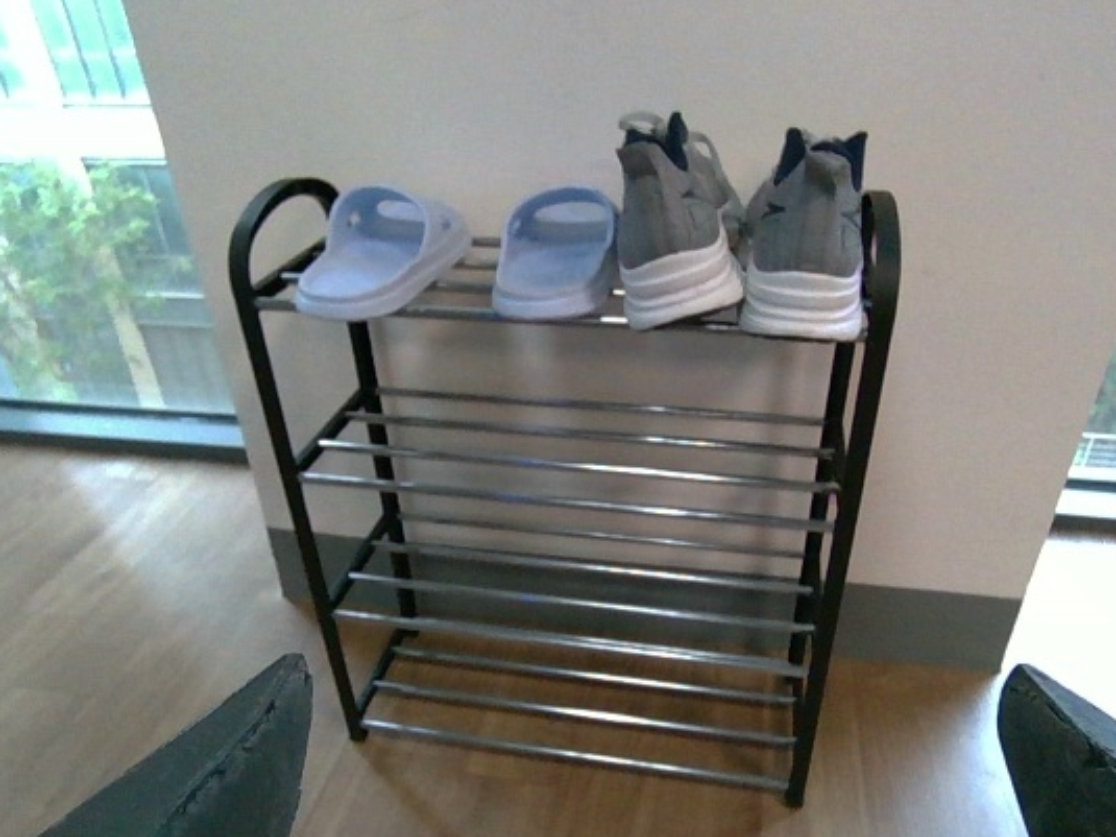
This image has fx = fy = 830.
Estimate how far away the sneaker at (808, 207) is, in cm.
53.2
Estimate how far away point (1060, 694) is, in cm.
9.0
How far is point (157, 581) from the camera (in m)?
1.236
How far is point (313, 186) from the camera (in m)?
0.704
